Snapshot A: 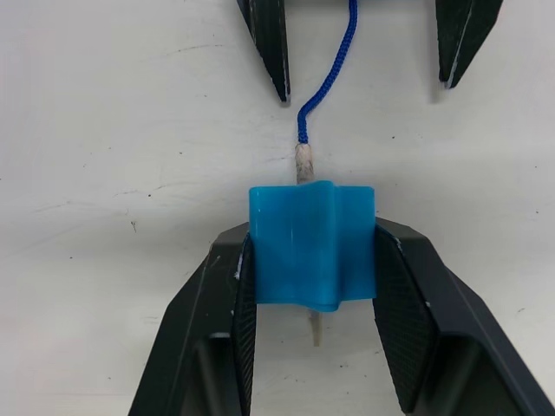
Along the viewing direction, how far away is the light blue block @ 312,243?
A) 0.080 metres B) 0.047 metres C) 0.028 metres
A
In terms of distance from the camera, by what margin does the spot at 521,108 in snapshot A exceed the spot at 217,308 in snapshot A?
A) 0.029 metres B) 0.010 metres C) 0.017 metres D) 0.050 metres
D
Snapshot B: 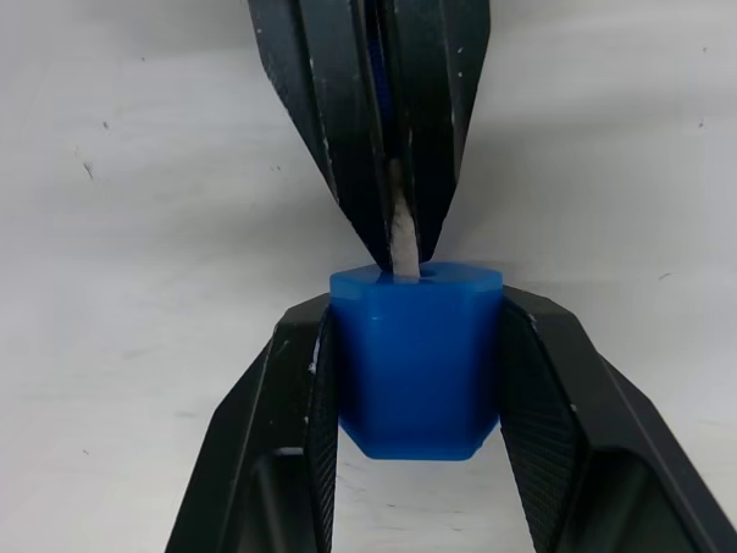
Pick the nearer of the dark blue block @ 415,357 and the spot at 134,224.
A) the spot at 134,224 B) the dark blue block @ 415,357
B
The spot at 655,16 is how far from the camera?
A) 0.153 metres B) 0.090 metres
B
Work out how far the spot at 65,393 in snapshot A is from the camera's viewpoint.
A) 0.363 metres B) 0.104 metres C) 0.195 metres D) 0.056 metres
B
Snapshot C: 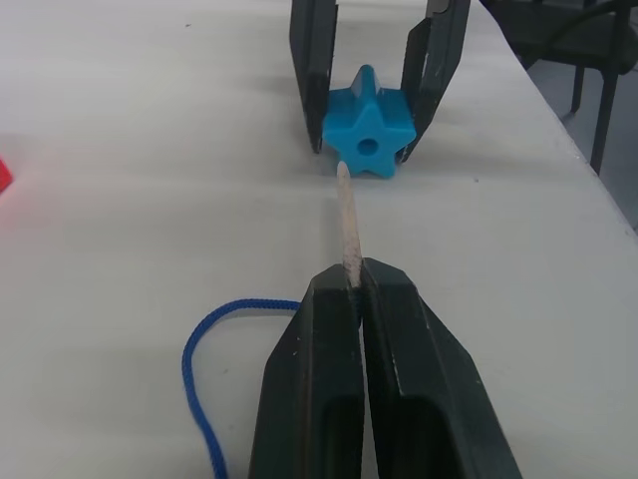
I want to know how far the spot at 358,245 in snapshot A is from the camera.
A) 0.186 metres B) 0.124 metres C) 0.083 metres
C
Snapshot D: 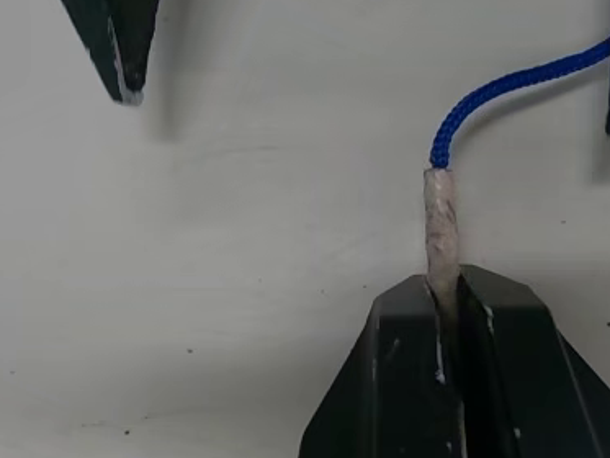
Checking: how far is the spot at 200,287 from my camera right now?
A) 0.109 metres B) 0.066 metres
A
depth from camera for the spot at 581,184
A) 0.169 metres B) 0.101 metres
B
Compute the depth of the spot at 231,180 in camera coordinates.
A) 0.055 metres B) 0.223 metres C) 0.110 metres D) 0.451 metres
C
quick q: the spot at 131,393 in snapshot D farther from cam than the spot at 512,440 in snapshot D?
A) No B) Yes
B
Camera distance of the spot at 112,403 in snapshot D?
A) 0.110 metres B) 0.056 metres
A
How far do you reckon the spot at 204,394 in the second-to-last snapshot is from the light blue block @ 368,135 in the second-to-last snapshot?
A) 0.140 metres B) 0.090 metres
B
